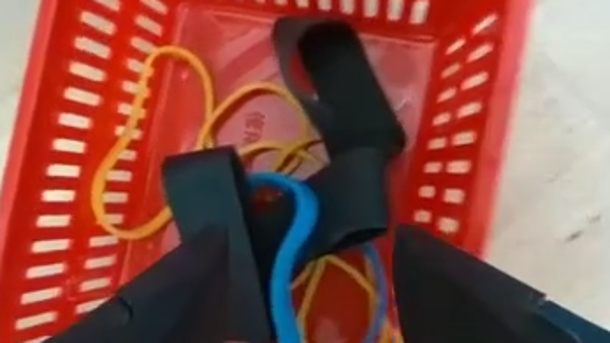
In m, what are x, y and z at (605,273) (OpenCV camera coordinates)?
(0.087, 0.030, 0.174)

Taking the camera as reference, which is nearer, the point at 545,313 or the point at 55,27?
the point at 545,313

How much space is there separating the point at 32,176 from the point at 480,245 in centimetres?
10.9

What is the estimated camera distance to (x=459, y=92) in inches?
5.89

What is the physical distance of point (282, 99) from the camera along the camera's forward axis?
185 mm

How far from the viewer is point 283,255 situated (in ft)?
0.48

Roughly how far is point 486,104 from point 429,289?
0.06 metres

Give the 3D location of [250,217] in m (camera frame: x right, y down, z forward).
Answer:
(-0.014, 0.012, 0.147)

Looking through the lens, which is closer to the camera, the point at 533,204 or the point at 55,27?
the point at 55,27

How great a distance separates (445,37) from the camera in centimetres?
17.1

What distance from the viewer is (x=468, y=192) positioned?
0.13 metres

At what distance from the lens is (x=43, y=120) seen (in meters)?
0.14

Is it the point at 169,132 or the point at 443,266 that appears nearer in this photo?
the point at 443,266

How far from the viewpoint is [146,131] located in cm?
18.5

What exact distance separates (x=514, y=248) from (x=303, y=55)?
0.282 feet

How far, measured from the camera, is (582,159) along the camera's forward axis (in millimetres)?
176

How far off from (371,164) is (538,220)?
6.3cm

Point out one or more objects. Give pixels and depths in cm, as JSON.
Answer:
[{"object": "red basket", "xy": [463, 41], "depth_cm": 15.4}]
